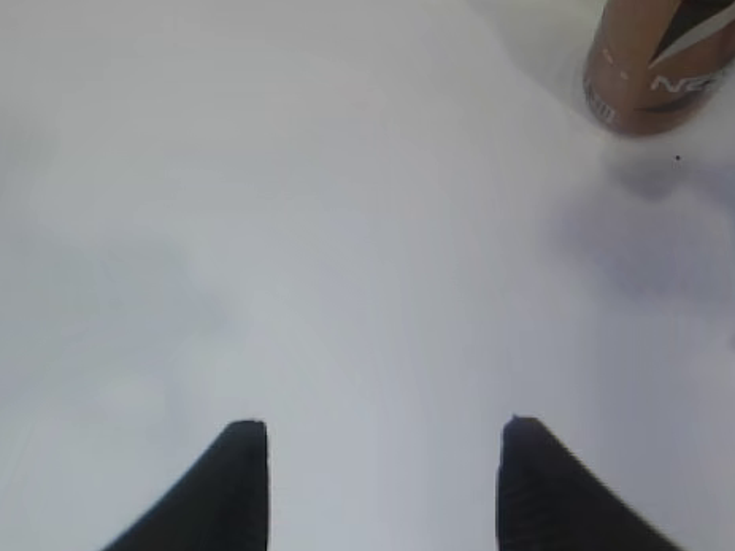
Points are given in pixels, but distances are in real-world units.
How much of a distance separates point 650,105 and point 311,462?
0.217 meters

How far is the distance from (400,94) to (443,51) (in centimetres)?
3.1

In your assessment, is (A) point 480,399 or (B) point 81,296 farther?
(B) point 81,296

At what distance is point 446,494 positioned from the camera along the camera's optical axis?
350 millimetres

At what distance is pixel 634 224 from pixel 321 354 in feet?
0.522

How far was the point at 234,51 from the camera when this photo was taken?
0.409 m

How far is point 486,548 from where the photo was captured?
34.3 centimetres

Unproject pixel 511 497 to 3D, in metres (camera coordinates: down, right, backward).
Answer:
(0.031, 0.020, -0.110)

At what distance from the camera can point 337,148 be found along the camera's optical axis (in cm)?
39.1

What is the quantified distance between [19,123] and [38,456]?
0.173 metres

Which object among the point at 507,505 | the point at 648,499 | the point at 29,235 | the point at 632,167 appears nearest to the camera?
the point at 507,505

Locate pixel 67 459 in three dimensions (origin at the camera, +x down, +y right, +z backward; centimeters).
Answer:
(8.7, -14.2, -37.3)

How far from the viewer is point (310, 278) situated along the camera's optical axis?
1.241ft

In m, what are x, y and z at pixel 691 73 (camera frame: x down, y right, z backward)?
(-0.079, 0.127, -0.307)

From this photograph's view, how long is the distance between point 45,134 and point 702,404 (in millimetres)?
348

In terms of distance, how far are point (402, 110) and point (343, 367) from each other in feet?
0.433

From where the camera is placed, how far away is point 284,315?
1.233 ft

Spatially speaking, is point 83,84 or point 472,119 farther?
point 83,84

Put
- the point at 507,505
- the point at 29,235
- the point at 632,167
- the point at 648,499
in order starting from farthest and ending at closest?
the point at 29,235, the point at 632,167, the point at 648,499, the point at 507,505

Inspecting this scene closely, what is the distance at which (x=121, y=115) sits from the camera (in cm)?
40.9

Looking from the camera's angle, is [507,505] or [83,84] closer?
[507,505]

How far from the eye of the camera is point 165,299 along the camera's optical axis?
38.4 cm

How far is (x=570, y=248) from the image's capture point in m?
0.367
